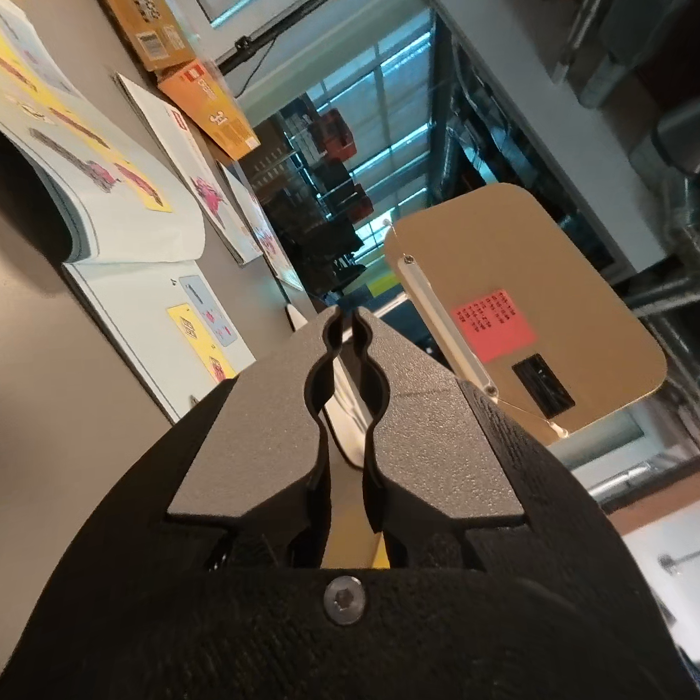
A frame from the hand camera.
Compared with the stand at (529,308), is pixel (467,23) closer to the camera? Answer: no
Depth of pixel (18,576) from the viewer, in m? Digits only. Answer: 0.09
What's the range from the camera to pixel (570,65), in m? Digits only. Answer: 2.51
